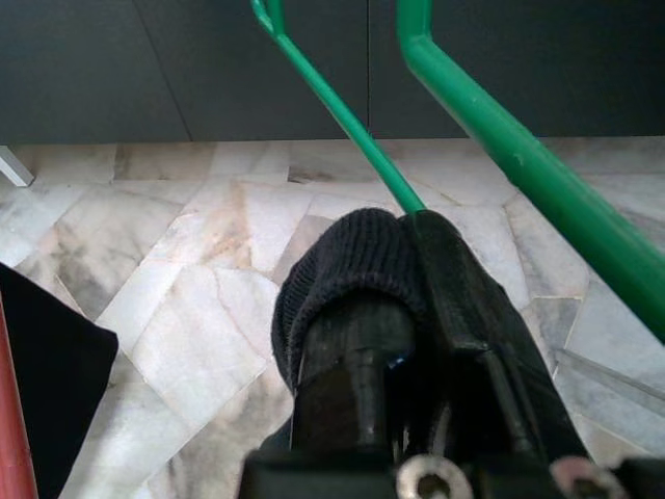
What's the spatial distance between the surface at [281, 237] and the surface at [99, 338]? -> 0.447 m
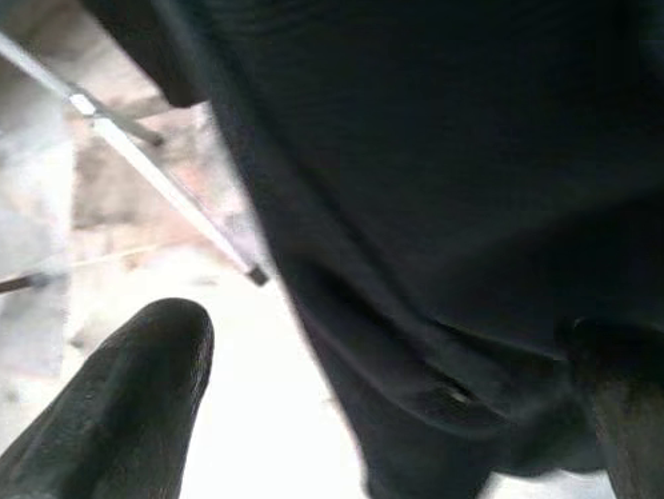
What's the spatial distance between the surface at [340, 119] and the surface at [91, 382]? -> 0.046 m
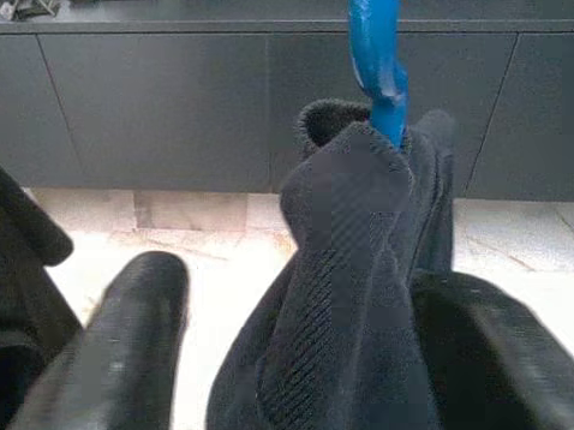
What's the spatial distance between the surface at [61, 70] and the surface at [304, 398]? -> 0.900 m
